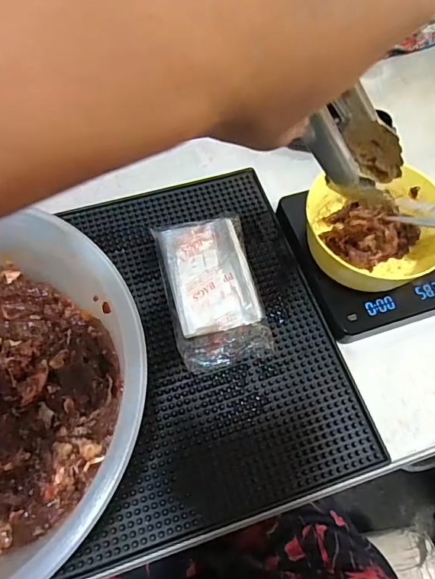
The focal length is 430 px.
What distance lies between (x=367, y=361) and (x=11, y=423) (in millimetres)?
275

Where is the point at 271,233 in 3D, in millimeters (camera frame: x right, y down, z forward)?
(51, -54, 415)

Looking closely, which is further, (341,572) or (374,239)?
(341,572)

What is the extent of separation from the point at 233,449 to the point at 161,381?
7.6 cm

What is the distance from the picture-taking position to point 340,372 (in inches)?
14.01

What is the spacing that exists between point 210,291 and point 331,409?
0.14 metres

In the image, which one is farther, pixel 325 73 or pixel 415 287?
pixel 415 287

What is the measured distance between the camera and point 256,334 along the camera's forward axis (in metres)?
0.36

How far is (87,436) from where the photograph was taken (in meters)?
0.27

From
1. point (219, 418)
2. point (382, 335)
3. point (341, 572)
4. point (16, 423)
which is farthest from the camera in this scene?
point (341, 572)

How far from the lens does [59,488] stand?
0.861 feet

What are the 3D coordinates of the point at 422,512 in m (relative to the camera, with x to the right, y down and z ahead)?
(0.472, 0.513, 0.998)

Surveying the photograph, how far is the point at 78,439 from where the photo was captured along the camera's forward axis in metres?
0.27

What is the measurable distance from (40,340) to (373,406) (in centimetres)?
25.9

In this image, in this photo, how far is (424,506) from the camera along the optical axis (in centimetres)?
100.3

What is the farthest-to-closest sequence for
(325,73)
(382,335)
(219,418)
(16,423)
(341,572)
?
(341,572), (382,335), (219,418), (16,423), (325,73)

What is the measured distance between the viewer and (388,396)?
350 mm

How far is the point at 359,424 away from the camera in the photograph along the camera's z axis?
1.105ft

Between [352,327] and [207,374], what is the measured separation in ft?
0.41

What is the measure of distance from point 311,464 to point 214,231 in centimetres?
20.9

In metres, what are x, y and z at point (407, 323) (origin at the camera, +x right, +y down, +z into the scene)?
(0.163, 0.029, 0.374)

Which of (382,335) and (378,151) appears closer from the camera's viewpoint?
(378,151)

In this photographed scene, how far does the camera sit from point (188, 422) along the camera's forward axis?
331mm
